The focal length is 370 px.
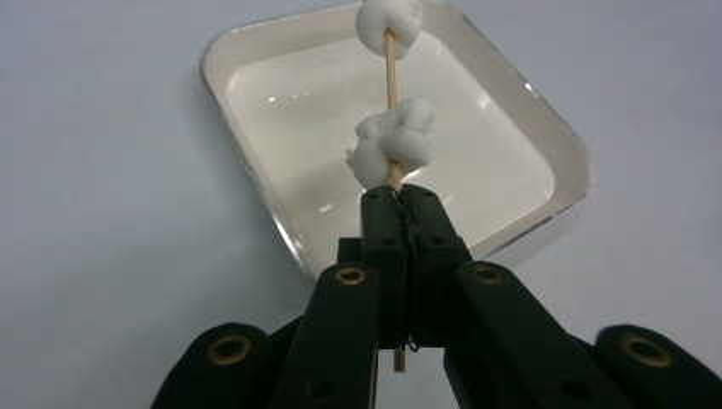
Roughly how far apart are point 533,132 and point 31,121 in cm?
23.6

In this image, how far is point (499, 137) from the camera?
19.7 cm

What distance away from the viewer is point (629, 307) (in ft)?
0.541

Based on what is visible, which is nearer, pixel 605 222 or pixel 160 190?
pixel 160 190

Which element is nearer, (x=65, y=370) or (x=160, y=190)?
(x=65, y=370)

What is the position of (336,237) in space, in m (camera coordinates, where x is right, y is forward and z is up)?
(-0.010, 0.154, -0.014)

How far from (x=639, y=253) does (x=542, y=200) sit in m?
0.054

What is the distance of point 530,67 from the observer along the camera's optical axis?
0.233 m

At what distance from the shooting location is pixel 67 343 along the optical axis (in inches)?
4.79

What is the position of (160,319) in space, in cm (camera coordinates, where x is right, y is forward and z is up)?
(-7.1, 13.0, -4.0)

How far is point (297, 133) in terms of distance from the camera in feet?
0.575

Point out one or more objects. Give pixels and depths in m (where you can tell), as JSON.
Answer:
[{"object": "thin wooden stick", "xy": [392, 67]}, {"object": "white tray", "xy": [295, 172], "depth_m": 0.165}]

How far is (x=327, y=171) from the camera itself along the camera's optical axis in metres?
0.169

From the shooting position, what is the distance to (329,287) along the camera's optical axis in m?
0.069

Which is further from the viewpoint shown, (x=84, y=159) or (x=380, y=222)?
(x=84, y=159)

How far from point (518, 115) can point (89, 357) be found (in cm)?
21.6

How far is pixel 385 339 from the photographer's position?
0.263 feet

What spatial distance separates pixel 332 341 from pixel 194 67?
177 mm
